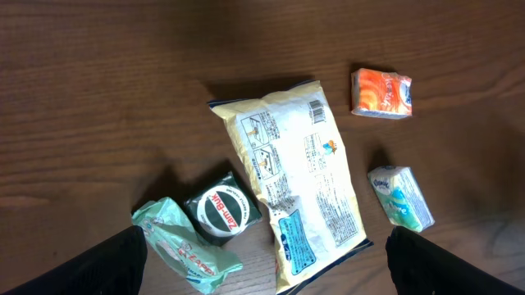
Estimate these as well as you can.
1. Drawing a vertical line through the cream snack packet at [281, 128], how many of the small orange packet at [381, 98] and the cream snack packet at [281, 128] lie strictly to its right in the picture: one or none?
one
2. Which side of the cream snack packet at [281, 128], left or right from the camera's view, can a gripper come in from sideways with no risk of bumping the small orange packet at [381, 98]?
left
